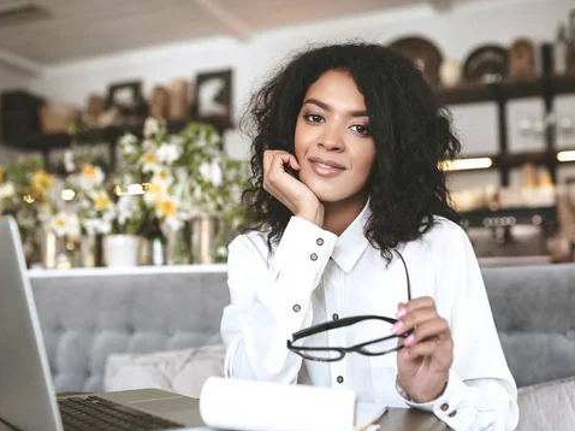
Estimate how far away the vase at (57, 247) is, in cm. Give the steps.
Edges: (41, 250), (80, 250)
Physical span: about 15.3 cm
Apparent span = 80 - 41 = 39 px
Focal length: about 630 px
Distance from the camera = focal length * physical span / apparent span = 630 * 15.3 / 39 = 247.2 cm
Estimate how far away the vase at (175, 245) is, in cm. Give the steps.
Edges: (184, 222), (184, 264)
Physical span: about 14.7 cm
Apparent span = 264 - 222 = 42 px
Distance from the camera = focal length * physical span / apparent span = 630 * 14.7 / 42 = 220.5 cm
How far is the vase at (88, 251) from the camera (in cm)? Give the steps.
Edges: (89, 235), (89, 268)
Physical span: about 12.3 cm
Apparent span = 268 - 235 = 33 px
Distance from the camera = focal length * physical span / apparent span = 630 * 12.3 / 33 = 234.8 cm
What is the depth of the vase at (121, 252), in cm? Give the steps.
Edges: (102, 247), (140, 247)
Physical span: about 13.0 cm
Apparent span = 140 - 102 = 38 px
Distance from the camera = focal length * physical span / apparent span = 630 * 13.0 / 38 = 215.5 cm
